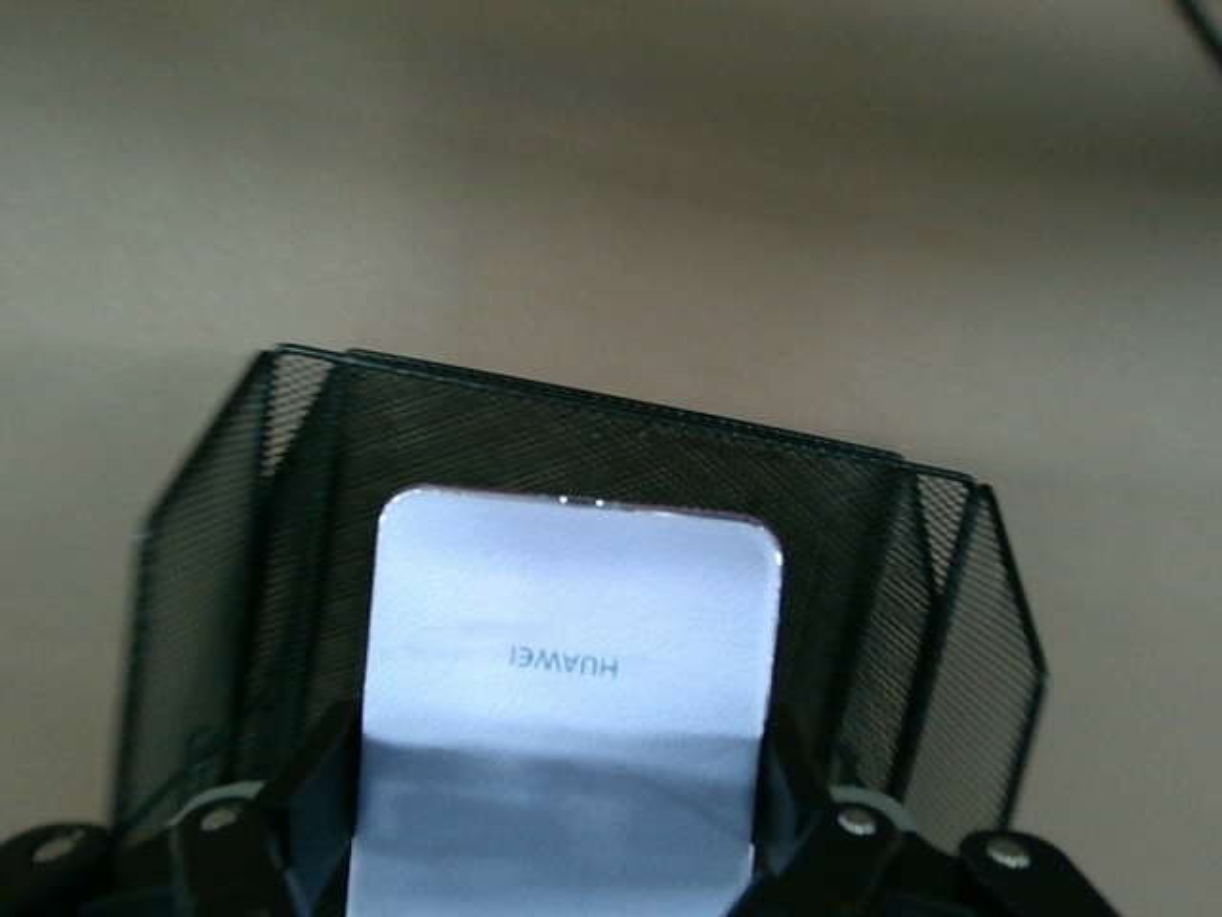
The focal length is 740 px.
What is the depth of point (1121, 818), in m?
0.354
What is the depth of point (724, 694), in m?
0.139
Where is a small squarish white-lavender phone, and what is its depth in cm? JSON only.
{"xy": [571, 715], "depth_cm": 13.9}
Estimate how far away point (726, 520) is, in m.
0.143
